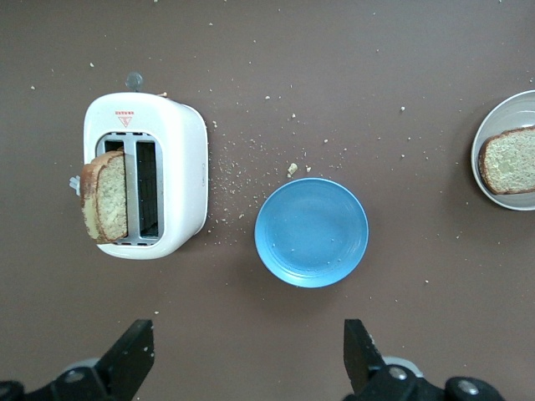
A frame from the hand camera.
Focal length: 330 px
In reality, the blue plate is 0.199 metres wide.
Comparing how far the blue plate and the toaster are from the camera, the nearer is the toaster.
